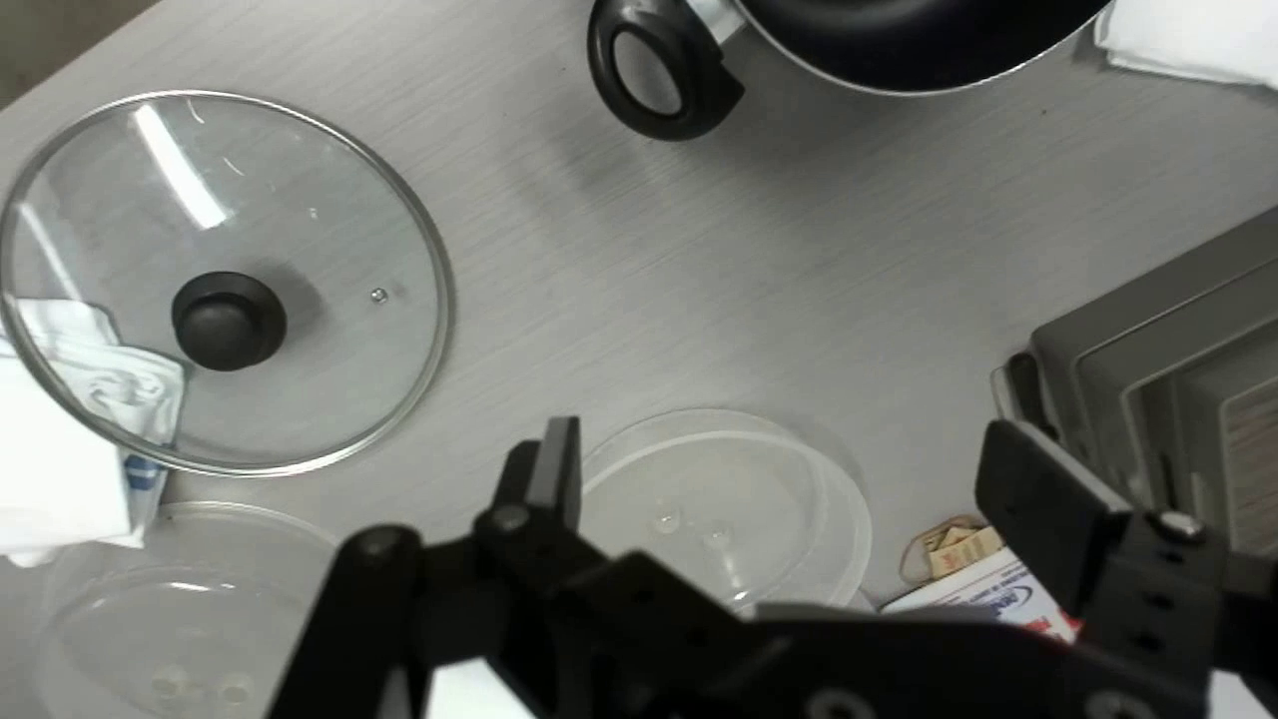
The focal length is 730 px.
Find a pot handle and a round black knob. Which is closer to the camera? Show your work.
Pot handle: at (667, 36), depth ~ 31.9 cm
Round black knob: at (228, 311), depth ~ 39.0 cm
Compare the depths: 31.9 < 39.0
Closer: pot handle
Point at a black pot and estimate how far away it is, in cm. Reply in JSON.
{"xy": [907, 48], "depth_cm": 39.5}
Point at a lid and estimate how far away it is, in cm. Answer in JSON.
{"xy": [211, 218], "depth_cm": 42.5}
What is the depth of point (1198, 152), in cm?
48.1
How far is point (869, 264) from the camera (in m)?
0.494
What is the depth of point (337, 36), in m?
0.394
